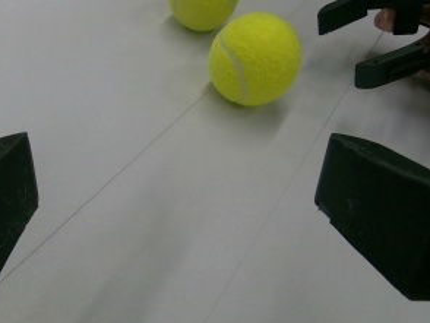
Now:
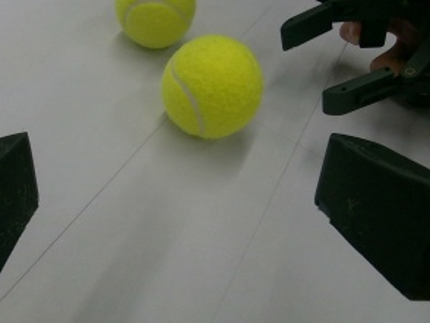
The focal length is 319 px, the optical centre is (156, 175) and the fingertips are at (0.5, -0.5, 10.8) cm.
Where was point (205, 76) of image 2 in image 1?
[250, 44]
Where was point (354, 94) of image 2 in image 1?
[385, 68]
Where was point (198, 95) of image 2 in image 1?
[243, 61]
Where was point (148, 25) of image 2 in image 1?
[197, 8]
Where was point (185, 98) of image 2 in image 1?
[231, 64]
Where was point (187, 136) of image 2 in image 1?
[228, 103]
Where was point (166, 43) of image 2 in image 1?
[212, 25]
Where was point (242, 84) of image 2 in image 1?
[283, 52]
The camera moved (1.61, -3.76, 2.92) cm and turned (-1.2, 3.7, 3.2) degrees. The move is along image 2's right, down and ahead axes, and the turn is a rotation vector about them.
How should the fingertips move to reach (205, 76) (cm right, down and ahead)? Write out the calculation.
In image 1: (250, 44)
Lens distortion: small
Without the rotation = (250, 44) rotated by (1.2, -3.7, -3.2) degrees = (221, 34)
Disparity in y = 34 − 76 = -42 px
Pixels from centre = 34 − 175 = -141 px
Depth = (focal length × move down − pixels from centre × move ahead) / disparity = (319 × (-3.76) − (-141) × 2.92) / (-42) = (-1199.44 − (-411.72)) / (-42) = -787.72 / (-42) = 18.8 cm
Right of the camera = (x − centre x) × depth / focal length = (205 − 156) × 18.8 / 319 = 2.9 cm
Down from the camera = (y − centre y) × depth / focal length = (76 − 175) × 18.8 / 319 = -5.8 cm
Offset = (right, down, depth) − fingertips = (2.9, -5.8, 18.8) − (0.5, -0.5, 10.8) = (2.4, -5.3, 8.0) cm
Between the fingers? no
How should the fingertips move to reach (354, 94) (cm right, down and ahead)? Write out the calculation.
In image 1: (385, 68)
Lens distortion: small
Without the rotation = (385, 68) rotated by (1.2, -3.7, -3.2) degrees = (351, 54)
Disparity in y = 54 − 94 = -40 px
Pixels from centre = 54 − 175 = -121 px
Depth = (focal length × move down − pixels from centre × move ahead) / disparity = (319 × (-3.76) − (-121) × 2.92) / (-40) = (-1199.44 − (-353.32)) / (-40) = -846.12 / (-40) = 21.2 cm
Right of the camera ≈ 13.3 cm
Down from the camera ≈ -5.5 cm
Offset = (right, down, depth) − fingertips = (13.3, -5.5, 21.2) − (0.5, -0.5, 10.8) = (12.8, -5.0, 10.4) cm
Between the fingers? no
